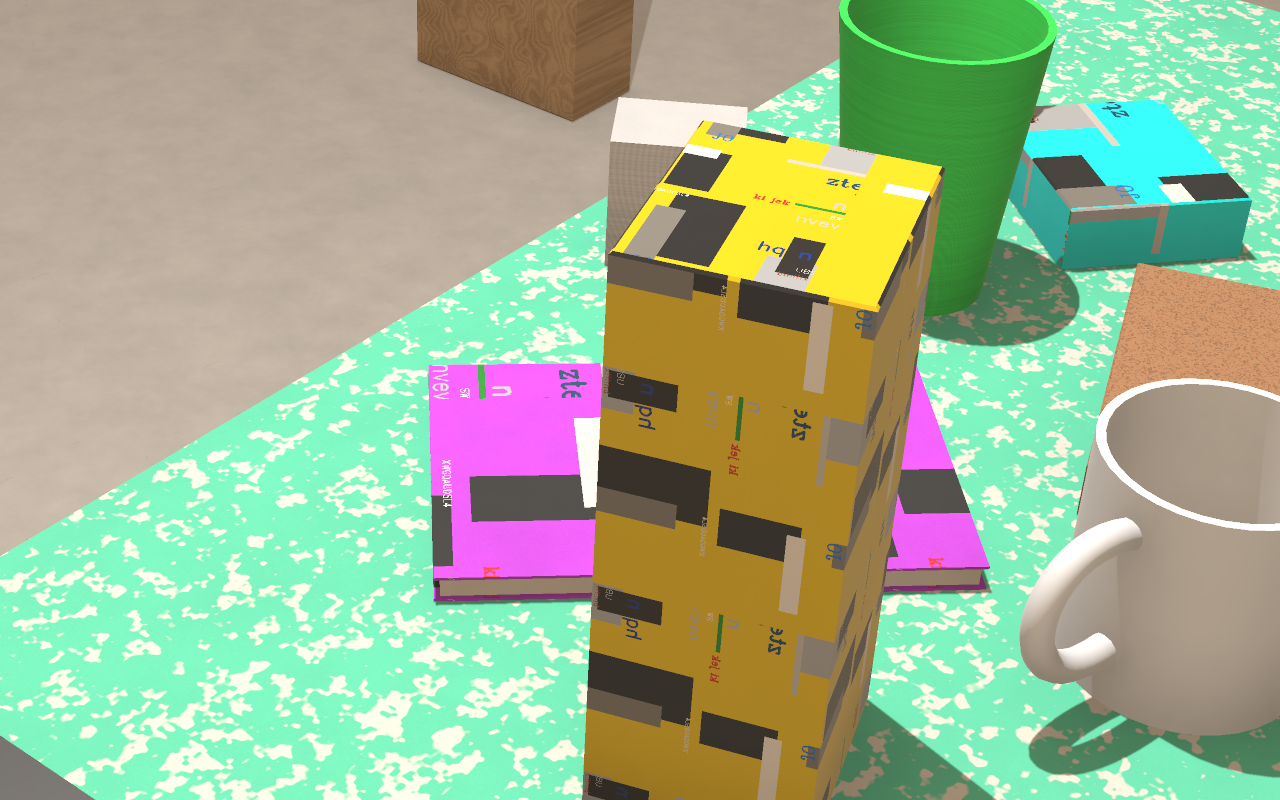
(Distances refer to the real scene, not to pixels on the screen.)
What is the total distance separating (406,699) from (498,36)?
232.6cm

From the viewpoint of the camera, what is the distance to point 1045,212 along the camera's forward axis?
0.859 metres

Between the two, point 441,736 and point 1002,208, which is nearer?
point 441,736

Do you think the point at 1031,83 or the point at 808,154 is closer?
the point at 808,154

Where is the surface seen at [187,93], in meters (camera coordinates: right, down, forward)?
(-0.609, -0.412, 2.878)

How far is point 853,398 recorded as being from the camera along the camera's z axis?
49.1cm

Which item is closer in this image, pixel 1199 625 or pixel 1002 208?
pixel 1199 625

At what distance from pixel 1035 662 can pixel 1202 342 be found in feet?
0.693

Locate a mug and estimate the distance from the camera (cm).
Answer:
[1171,568], 60.0 cm

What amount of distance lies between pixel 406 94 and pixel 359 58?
130mm

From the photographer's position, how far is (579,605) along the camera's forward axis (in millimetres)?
663

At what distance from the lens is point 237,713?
24.25 inches

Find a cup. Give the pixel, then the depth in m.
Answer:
(947,112), 0.755 m

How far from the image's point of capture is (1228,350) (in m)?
0.765

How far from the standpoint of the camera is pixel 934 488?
708mm

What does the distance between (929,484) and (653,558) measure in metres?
0.198

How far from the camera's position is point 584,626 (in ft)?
2.150

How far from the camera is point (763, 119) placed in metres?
0.946

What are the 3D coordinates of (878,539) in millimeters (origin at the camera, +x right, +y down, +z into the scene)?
(64, 37, 572)
